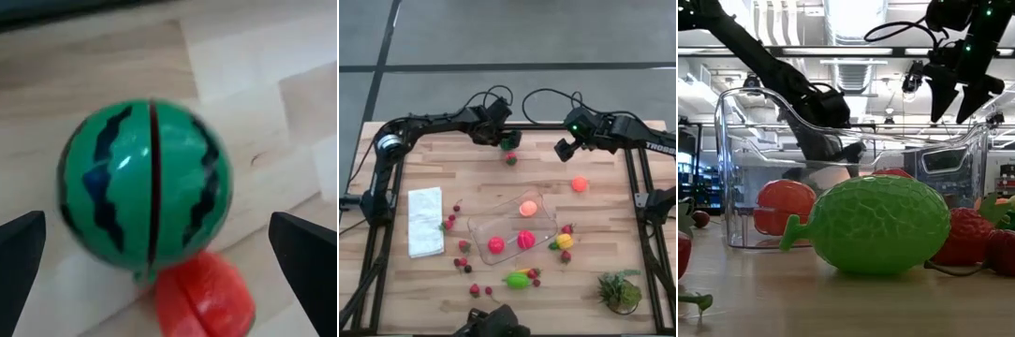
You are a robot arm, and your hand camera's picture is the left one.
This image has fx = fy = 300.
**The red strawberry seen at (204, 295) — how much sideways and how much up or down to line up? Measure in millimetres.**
20 mm right; 35 mm down

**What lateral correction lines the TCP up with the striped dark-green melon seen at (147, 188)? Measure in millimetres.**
6 mm left

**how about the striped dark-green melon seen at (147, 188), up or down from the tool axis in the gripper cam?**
up

